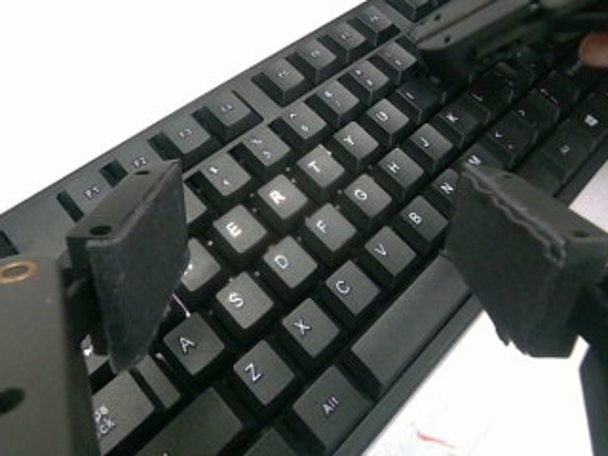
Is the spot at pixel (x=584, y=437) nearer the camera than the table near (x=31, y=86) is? Yes
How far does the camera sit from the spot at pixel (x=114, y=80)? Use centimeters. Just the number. 17.8
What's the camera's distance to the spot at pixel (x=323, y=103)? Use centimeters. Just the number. 16.1
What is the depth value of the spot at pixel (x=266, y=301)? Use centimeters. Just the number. 12.5
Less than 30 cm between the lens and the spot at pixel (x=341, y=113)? Yes
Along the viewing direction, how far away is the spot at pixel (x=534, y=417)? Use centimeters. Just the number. 14.0
